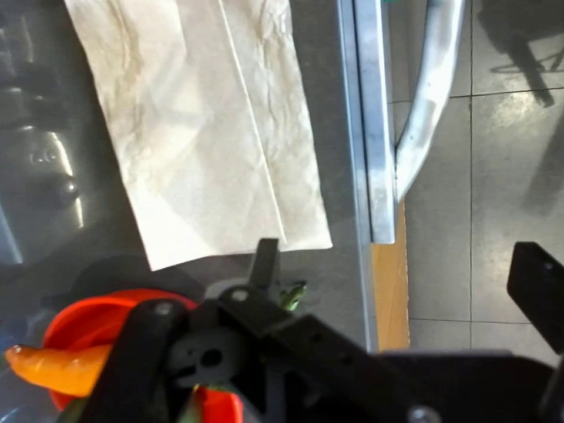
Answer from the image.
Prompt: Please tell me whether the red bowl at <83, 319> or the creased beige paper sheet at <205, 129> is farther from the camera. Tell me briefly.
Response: The red bowl, by depth.

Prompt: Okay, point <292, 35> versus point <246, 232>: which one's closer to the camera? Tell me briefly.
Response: Closer: point <292, 35>

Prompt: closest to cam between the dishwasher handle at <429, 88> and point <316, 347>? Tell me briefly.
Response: Point <316, 347> is closer.

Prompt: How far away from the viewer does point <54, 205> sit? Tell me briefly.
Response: 31.0 centimeters or so.

